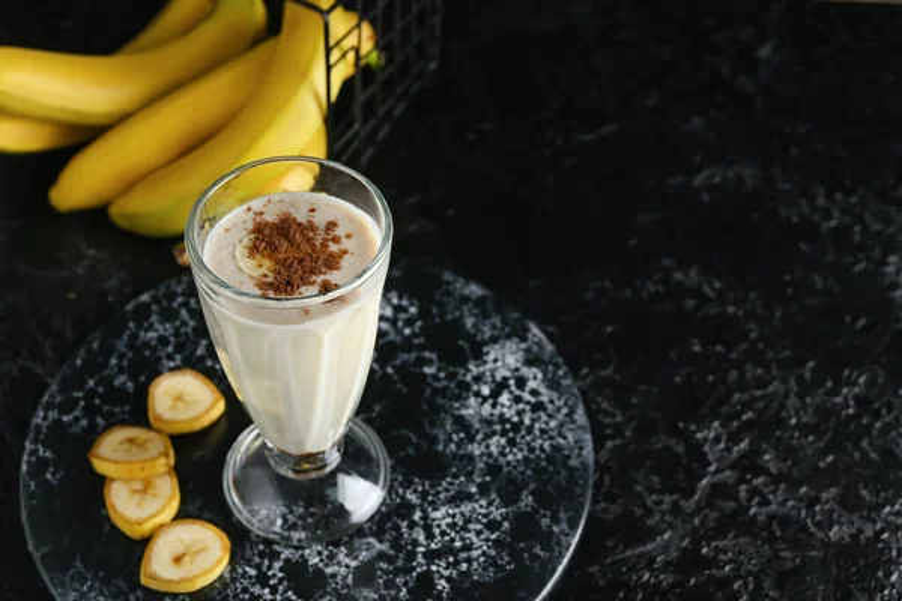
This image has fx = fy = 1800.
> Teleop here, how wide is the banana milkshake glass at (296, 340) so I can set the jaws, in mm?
Something like 66 millimetres.
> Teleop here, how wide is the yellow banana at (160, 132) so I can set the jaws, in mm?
Something like 30 millimetres.
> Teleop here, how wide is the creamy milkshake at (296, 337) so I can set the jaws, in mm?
Something like 70 millimetres.
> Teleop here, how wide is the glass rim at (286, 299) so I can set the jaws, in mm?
Something like 81 millimetres.
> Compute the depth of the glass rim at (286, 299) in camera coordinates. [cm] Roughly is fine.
68 centimetres.
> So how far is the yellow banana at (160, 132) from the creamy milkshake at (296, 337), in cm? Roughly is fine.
About 23 centimetres.
